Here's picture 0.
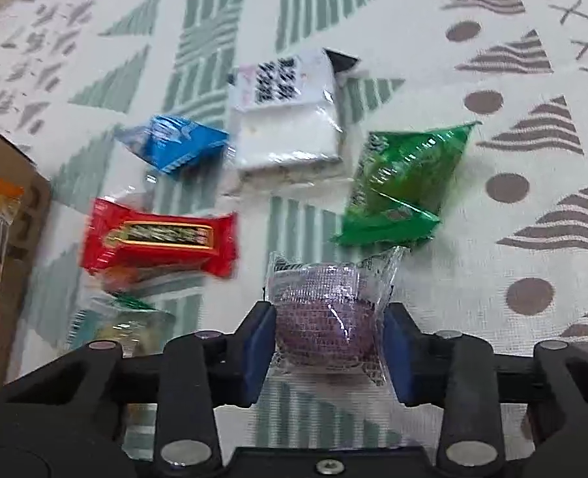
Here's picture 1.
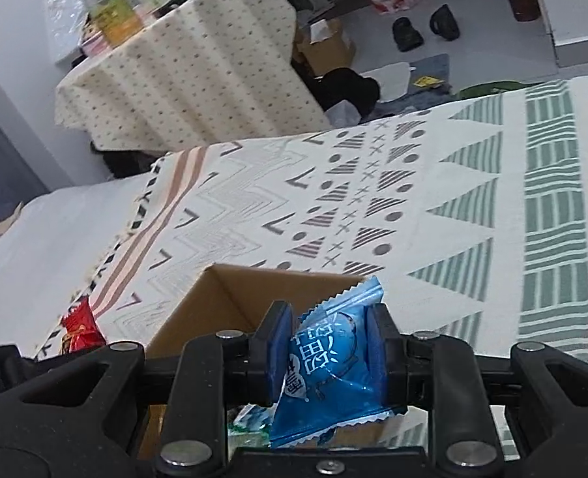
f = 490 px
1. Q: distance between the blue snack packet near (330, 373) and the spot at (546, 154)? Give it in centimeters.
A string stretched from the blue snack packet near (330, 373) to the spot at (546, 154) would measure 40 cm.
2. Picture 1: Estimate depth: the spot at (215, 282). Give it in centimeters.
As far as I can tell, the spot at (215, 282) is 39 cm from the camera.
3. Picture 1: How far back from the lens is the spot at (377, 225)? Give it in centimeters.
Seen from the camera, the spot at (377, 225) lies at a depth of 48 cm.
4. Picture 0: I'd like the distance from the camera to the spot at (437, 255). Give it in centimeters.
The camera depth at the spot at (437, 255) is 18 cm.
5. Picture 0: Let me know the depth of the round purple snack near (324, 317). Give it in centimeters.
As far as I can tell, the round purple snack near (324, 317) is 13 cm from the camera.
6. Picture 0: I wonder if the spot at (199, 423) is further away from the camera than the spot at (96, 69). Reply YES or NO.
NO
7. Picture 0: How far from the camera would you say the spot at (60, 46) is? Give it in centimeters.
Relative to the camera, the spot at (60, 46) sits at a depth of 41 cm.
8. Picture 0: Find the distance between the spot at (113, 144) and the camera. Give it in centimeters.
Measured from the camera, the spot at (113, 144) is 29 cm away.
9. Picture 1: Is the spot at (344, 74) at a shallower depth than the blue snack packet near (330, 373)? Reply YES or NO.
NO
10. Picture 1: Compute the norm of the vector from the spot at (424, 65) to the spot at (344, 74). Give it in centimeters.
The spot at (424, 65) and the spot at (344, 74) are 33 cm apart.
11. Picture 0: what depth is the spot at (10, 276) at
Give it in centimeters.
The z-distance from the camera to the spot at (10, 276) is 26 cm.
